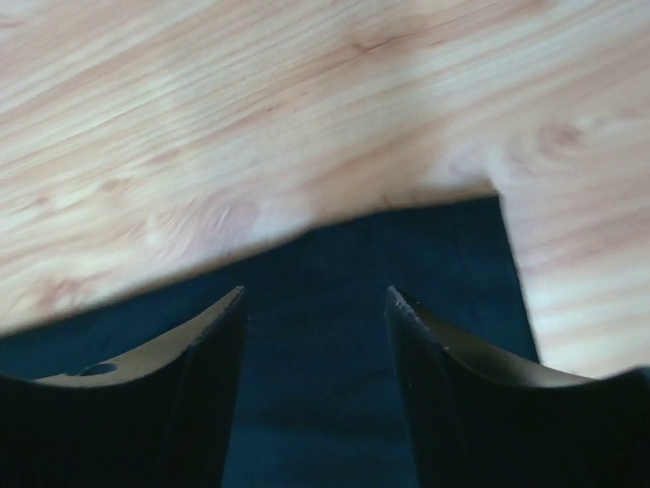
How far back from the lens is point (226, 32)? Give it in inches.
6.7 inches
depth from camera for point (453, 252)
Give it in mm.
182 millimetres
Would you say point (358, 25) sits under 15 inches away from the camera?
Yep
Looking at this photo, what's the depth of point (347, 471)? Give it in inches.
9.2 inches
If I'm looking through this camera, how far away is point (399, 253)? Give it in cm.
18.6 centimetres
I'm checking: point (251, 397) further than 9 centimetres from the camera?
Yep
